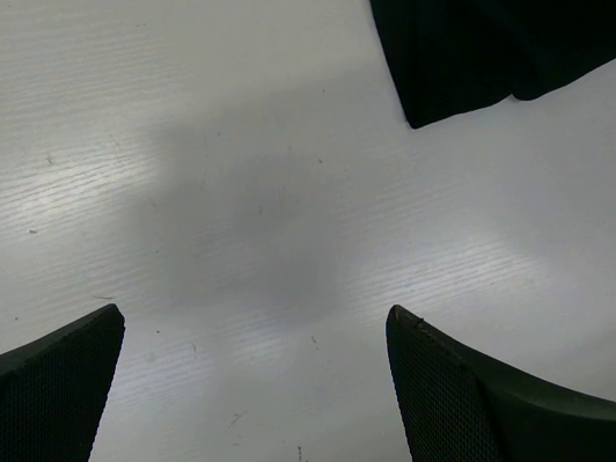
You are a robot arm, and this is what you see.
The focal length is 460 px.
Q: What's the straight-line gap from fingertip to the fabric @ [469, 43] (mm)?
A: 255 millimeters
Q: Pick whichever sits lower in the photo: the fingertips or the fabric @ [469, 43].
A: the fingertips
